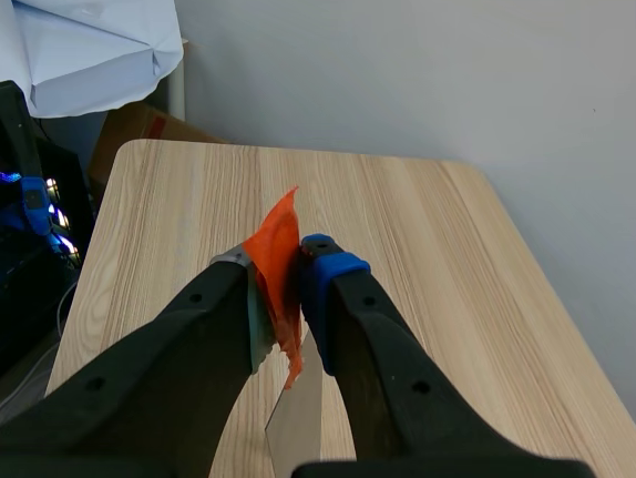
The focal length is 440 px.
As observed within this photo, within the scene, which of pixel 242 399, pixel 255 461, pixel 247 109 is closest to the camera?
pixel 255 461

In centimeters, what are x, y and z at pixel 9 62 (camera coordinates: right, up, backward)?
(-42.0, 24.0, -60.2)

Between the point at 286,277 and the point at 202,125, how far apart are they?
100.7 centimetres

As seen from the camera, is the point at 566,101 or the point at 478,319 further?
the point at 566,101

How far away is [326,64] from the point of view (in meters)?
0.786

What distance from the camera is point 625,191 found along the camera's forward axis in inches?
25.60

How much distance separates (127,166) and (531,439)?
0.596 meters

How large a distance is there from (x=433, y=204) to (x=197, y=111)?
0.639 meters

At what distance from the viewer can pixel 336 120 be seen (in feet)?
2.774

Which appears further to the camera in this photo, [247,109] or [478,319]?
[247,109]

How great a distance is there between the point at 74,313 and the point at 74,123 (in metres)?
0.696

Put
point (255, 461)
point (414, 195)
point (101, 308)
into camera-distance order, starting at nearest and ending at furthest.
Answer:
1. point (255, 461)
2. point (101, 308)
3. point (414, 195)

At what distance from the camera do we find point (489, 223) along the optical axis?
65.2cm

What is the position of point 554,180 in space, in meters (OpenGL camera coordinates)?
(0.392, 0.097, -0.698)

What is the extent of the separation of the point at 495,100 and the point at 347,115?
273mm

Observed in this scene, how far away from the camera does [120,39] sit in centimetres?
71.7

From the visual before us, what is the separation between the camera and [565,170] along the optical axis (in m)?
0.681

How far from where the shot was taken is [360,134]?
83.5 centimetres

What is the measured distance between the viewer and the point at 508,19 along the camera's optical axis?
60.6 centimetres

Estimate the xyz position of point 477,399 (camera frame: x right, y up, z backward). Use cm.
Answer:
(16.8, -17.0, -45.0)

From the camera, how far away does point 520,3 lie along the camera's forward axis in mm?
589

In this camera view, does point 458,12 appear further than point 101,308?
Yes

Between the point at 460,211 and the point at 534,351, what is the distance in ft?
0.791
